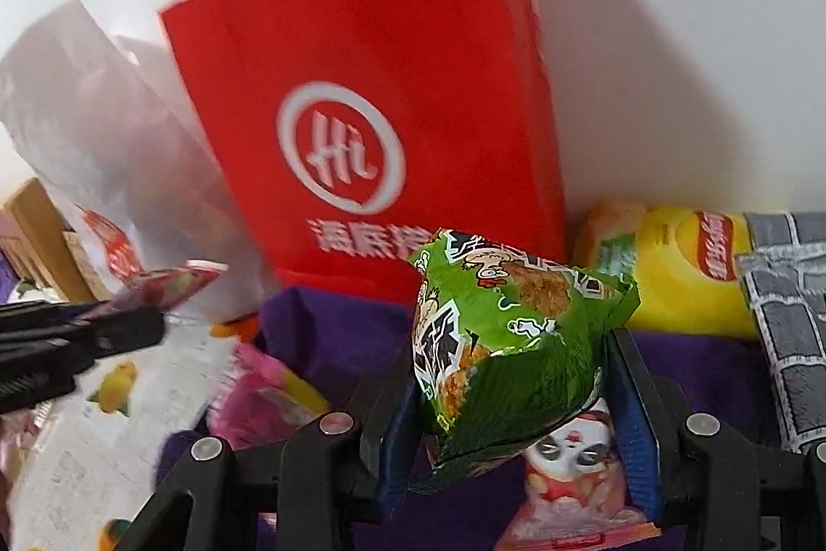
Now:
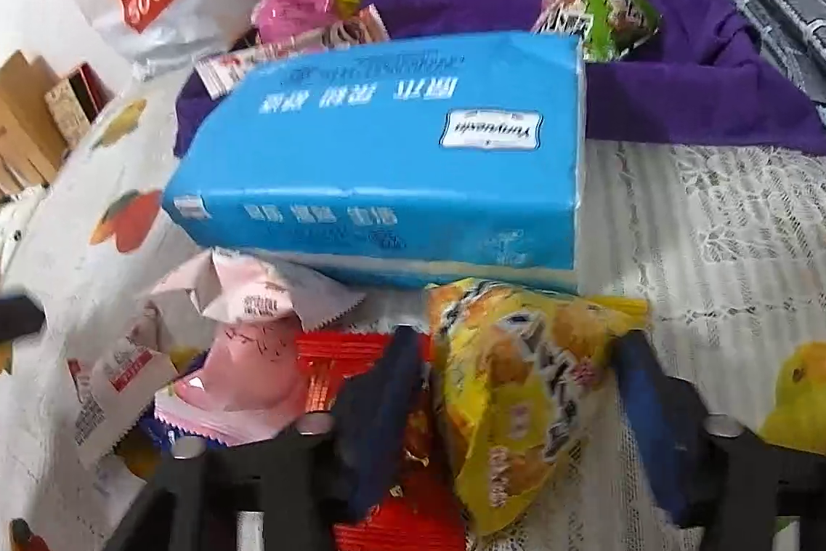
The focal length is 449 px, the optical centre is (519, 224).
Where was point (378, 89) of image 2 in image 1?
out of view
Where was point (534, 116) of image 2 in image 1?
out of view
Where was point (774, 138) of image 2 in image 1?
out of view
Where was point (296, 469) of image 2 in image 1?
on the gripper
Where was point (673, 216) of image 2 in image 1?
out of view
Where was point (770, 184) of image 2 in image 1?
out of view
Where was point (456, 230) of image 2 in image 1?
out of view
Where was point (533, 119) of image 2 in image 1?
out of view
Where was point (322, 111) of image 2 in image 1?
out of view
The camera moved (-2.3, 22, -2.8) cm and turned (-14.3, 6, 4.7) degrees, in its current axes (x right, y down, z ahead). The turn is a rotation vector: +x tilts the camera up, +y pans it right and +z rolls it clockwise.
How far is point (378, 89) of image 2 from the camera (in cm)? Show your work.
Match in image 1: out of view, so can't triangulate
Estimated depth ≈ 13.9 cm
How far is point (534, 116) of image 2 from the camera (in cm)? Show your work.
Match in image 1: out of view, so can't triangulate
Estimated depth ≈ 12.4 cm
